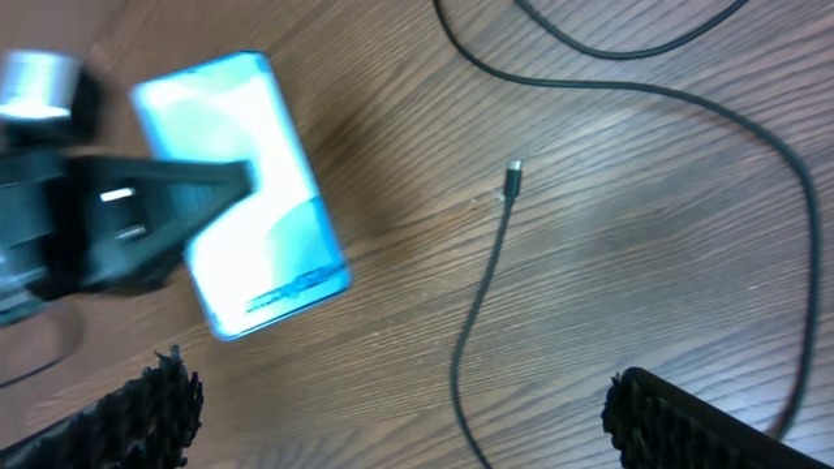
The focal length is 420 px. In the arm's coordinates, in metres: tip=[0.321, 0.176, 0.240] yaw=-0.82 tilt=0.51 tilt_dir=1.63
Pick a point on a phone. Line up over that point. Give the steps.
Phone: pixel (265, 258)
Where the gripper would land: (545, 246)
Offset right in the picture ~ -0.132 m
Offset up in the picture ~ 0.005 m (measured in the arm's xy plane; from this camera angle, the point appears below the landing spot)
Picture right, in the arm's axes = (cos(yaw), sin(yaw)) = (cos(-0.82), sin(-0.82)) = (0.682, -0.731)
Picture up, in the arm's axes = (-sin(yaw), cos(yaw)) = (0.731, 0.682)
Move = offset right * picture right + offset up * picture up = -0.132 * (0.682, -0.731) + 0.005 * (0.731, 0.682) = (-0.086, 0.100) m
New position = tip + move = (0.321, 0.176) + (-0.086, 0.100) = (0.235, 0.276) m
Length of the move = sqrt((-0.086)**2 + 0.100**2) = 0.132 m
Lined up to begin with (within 0.02 m)? 0.132 >= 0.02, so no
